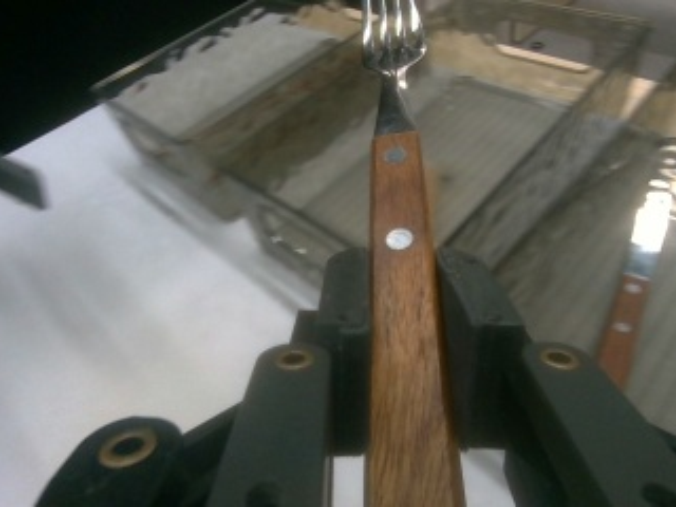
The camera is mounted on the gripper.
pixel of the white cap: Not in this picture.
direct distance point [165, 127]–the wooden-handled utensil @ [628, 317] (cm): 41
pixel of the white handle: Not in view.
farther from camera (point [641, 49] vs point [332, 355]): point [641, 49]
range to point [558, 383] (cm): 6
